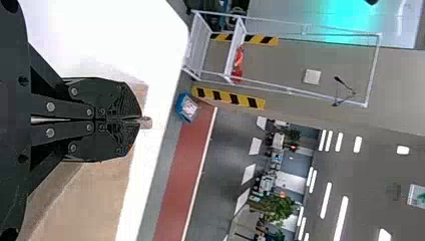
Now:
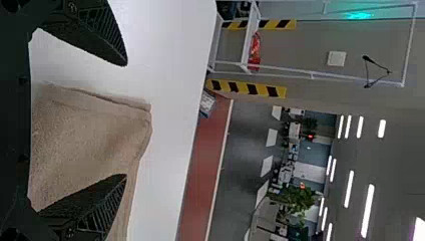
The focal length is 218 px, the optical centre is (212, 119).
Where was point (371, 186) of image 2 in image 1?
[345, 198]
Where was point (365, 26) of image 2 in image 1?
[338, 50]
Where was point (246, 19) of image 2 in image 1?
[232, 33]
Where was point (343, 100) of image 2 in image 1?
[315, 116]
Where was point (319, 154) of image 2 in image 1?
[301, 164]
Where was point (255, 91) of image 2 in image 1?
[236, 101]
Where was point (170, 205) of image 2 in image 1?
[136, 199]
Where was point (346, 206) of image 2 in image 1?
[322, 217]
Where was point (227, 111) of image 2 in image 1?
[210, 118]
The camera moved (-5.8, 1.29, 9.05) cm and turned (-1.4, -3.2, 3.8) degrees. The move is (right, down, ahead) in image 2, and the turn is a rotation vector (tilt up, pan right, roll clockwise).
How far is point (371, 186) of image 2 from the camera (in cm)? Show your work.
In image 1: (345, 198)
Lens distortion: small
Corrected for the turn = (345, 198) rotated by (1.4, 3.2, -3.8) degrees = (366, 185)
Parallax in x = 366 - 371 = -5 px, too small to triangulate
Depth: about 517.7 cm
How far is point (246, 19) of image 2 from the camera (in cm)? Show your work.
In image 1: (232, 33)
Lens distortion: small
Corrected for the turn = (232, 33) rotated by (1.4, 3.2, -3.8) degrees = (239, 25)
Parallax in x = 239 - 246 = -7 px, too small to triangulate
Depth: about 213.0 cm
